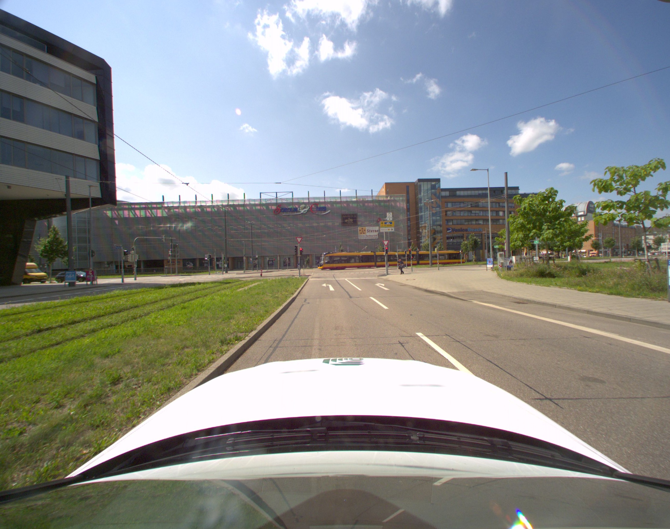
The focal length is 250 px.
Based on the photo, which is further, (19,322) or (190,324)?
(19,322)

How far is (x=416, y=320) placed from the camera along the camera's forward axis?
6.62 meters

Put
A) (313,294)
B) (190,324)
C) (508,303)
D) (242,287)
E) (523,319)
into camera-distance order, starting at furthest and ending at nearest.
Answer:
(242,287) → (313,294) → (508,303) → (523,319) → (190,324)

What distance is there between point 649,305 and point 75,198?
38.9 meters

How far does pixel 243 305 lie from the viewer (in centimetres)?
867

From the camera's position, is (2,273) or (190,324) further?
(2,273)

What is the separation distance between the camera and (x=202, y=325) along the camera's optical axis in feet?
18.9

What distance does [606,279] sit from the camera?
1042 centimetres

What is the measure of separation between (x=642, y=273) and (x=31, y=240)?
44761mm

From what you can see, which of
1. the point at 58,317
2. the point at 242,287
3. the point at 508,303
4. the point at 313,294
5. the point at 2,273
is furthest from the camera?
the point at 2,273

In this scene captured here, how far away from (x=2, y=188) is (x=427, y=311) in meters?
33.9

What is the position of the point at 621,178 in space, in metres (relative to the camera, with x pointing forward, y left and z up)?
(10.30, -11.55, 3.42)

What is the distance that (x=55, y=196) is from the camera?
23.5 metres

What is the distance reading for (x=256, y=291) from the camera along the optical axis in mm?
13096

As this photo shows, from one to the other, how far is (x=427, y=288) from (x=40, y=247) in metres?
42.1

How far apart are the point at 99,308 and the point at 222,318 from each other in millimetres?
5719

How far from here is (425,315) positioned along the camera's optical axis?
7202 mm

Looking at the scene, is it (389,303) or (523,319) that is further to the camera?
(389,303)

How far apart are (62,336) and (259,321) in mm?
3986

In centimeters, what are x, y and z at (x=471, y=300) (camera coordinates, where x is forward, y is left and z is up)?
(997, -525, -145)

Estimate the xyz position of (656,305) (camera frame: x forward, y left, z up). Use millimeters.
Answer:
(7014, -8861, -1166)

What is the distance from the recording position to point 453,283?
1494 cm

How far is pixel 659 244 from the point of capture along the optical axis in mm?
71847
